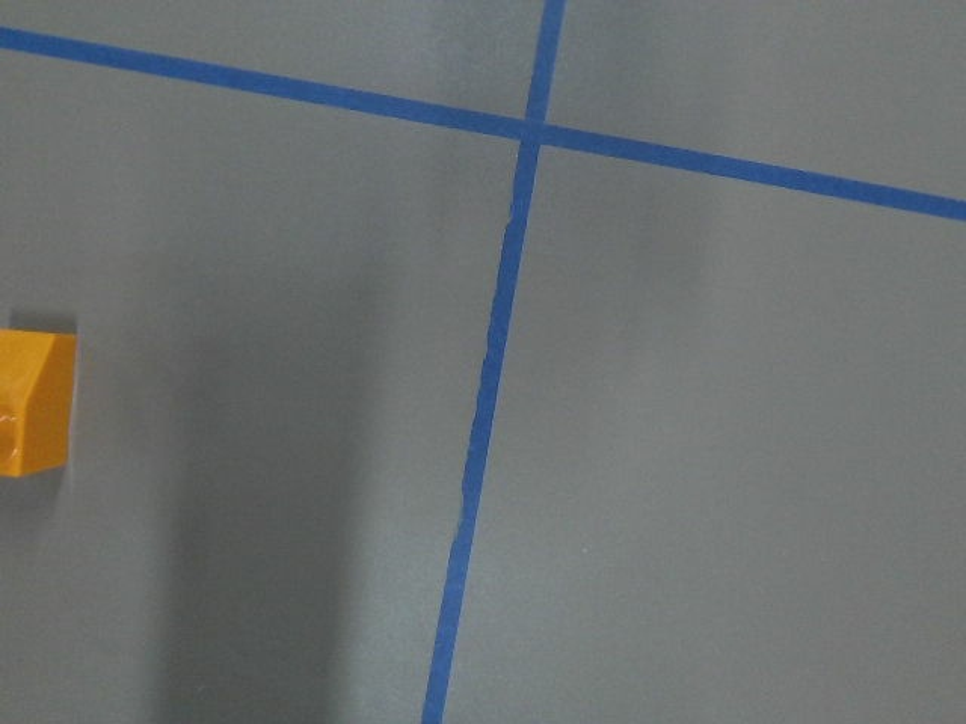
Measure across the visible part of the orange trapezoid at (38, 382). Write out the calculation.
True span ≈ 6.3 cm
Edges: (38, 332), (38, 471)
Span in pixels = 471 − 332 = 139 px
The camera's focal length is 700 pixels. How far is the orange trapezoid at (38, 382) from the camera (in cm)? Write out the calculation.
Depth = focal length × true span / span in pixels = 700 × 6.3 / 139 = 31.7 cm
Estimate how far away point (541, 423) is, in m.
0.35
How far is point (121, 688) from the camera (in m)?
0.34
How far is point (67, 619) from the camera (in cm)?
33.8
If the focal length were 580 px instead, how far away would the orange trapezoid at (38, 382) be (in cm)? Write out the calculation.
Depth = focal length × true span / span in pixels = 580 × 6.3 / 139 = 26.3 cm
